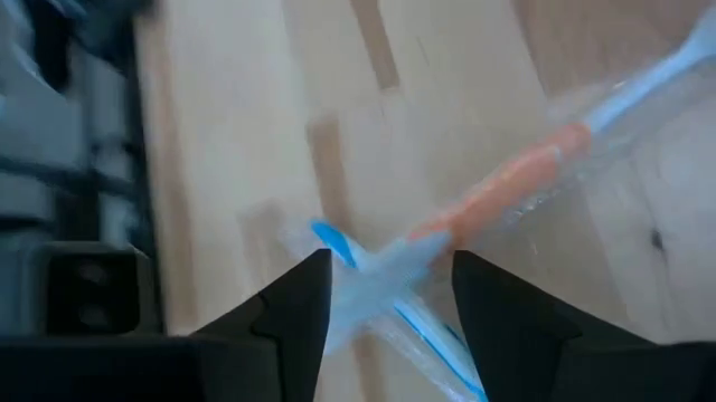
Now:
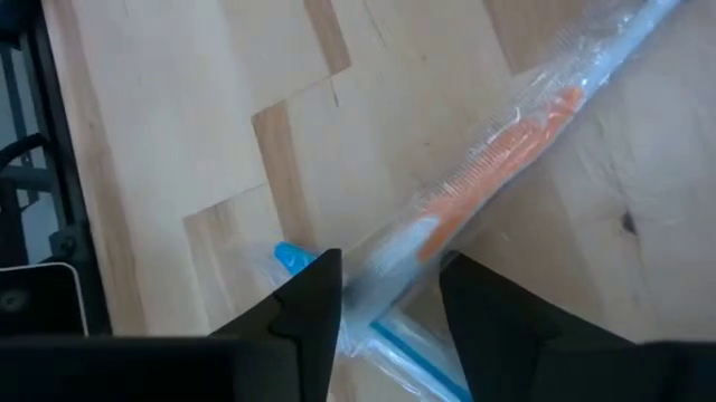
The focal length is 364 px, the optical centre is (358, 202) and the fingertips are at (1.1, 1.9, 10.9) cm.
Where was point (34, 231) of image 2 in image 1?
[112, 221]
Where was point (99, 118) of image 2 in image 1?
[175, 128]
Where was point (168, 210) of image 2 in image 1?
[226, 206]
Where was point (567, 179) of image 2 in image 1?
[599, 200]
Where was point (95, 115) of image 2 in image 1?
[173, 125]
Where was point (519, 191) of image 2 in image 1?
[553, 207]
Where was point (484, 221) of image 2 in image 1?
[516, 231]
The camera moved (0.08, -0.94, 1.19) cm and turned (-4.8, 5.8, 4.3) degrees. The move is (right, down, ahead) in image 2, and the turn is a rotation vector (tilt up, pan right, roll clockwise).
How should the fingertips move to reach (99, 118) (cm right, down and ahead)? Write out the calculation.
In image 1: (175, 128)
Lens distortion: small, but there's too little parallax to triangulate reliably
Depth by eye ≈ 16.5 cm
Right of the camera ≈ -11.9 cm
Down from the camera ≈ -3.8 cm
From the fingertips = (right, down, depth) − fingertips = (-11.9, -3.8, 16.5) − (1.1, 1.9, 10.9) = (-13.0, -5.7, 5.6) cm
Between the fingers? no
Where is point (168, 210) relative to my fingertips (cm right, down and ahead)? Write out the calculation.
In image 1: (226, 206)
Lens distortion: small
Corrected for the turn = (226, 206) rotated by (4.8, -5.8, -4.3) degrees = (182, 187)
Parallax in y = 187 − 210 = -23 px
Pixels from centre = 187 − 202 = -15 px
Depth = (focal length × move down − pixels from centre × move ahead) ÷ parallax = (364 × (-0.94) − (-15) × 1.19) ÷ (-23) = (-342.16 − (-17.85)) ÷ (-23) = -324.31 ÷ (-23) = 14.1 cm
Right of the camera = (x − centre x) × depth ÷ focal length = (168 − 358) × 14.1 ÷ 364 = -7.4 cm
Down from the camera = (y − centre y) × depth ÷ focal length = (210 − 202) × 14.1 ÷ 364 = 0.3 cm
From the fingertips = (right, down, depth) − fingertips = (-7.4, 0.3, 14.1) − (1.1, 1.9, 10.9) = (-8.5, -1.6, 3.2) cm
Between the fingers? no
